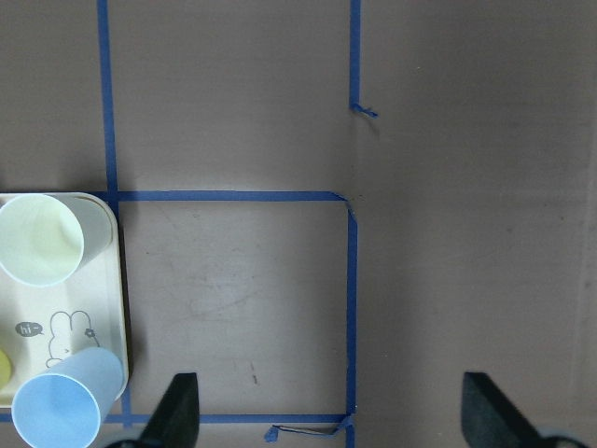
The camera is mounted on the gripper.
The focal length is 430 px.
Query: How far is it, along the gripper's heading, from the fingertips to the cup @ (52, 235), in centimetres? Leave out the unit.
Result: 27.4
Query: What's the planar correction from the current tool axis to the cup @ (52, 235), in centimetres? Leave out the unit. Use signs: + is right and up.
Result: [-26.3, 1.7]
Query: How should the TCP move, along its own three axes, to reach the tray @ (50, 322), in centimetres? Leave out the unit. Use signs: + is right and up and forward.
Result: [-27.3, -7.5, 27.8]
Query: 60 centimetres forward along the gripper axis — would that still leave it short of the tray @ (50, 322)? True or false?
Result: False.
